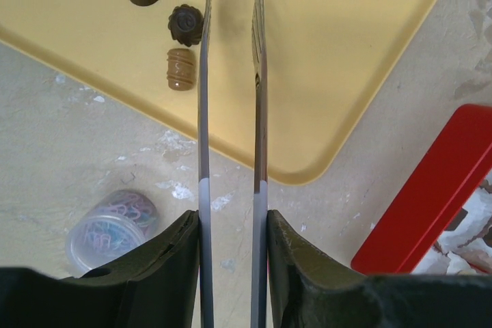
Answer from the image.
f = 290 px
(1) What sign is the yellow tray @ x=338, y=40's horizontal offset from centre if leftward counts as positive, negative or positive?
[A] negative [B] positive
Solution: A
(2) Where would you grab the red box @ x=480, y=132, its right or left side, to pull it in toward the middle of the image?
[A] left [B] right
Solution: A
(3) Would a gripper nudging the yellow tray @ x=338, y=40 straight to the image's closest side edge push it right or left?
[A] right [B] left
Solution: A
